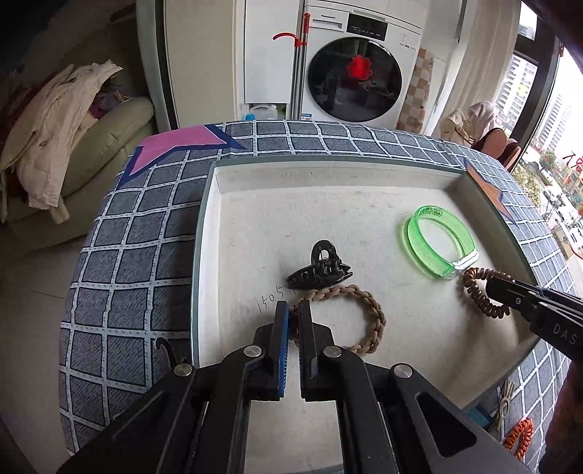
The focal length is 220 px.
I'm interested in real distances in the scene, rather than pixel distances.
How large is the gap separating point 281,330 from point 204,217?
0.09 meters

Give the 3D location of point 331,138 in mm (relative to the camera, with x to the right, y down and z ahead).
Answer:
(50, -150, 275)

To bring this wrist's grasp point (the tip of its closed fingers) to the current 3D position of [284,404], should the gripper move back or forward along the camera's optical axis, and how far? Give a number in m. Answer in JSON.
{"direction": "back", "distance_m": 0.025}

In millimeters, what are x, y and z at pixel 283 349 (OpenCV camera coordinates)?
(-4, 39, 82)

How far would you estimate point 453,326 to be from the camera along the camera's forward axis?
5.29 inches

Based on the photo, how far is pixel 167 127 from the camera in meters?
0.77

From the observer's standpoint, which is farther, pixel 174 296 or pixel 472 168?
pixel 472 168

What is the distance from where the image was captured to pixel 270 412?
0.10 m

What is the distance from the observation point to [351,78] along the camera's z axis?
85.8cm

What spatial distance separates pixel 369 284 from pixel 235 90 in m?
0.88

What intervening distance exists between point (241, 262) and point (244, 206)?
56 millimetres

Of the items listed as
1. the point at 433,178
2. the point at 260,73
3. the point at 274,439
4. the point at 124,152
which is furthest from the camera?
the point at 260,73

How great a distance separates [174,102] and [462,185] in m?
0.97

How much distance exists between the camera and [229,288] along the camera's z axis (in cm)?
14.4

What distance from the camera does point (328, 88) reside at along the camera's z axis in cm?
91.1

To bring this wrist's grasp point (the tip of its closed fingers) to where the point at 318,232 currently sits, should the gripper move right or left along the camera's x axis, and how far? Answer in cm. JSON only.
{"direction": "right", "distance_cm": 1.9}

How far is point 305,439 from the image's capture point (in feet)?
0.30

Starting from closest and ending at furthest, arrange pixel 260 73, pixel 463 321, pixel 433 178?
1. pixel 463 321
2. pixel 433 178
3. pixel 260 73

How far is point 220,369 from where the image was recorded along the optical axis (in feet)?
0.21

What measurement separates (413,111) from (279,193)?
53.27 inches

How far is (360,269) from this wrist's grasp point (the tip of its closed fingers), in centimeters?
5.9

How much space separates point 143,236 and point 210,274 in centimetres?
9.3

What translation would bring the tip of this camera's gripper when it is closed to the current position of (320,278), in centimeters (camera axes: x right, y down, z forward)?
(1.7, -1.7, 0.5)

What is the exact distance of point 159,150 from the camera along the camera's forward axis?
24.5 cm

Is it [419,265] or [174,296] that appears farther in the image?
[419,265]

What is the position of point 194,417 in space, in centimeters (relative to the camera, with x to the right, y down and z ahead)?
(-3.2, 5.3, 5.1)

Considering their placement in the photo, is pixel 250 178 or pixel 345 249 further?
pixel 250 178
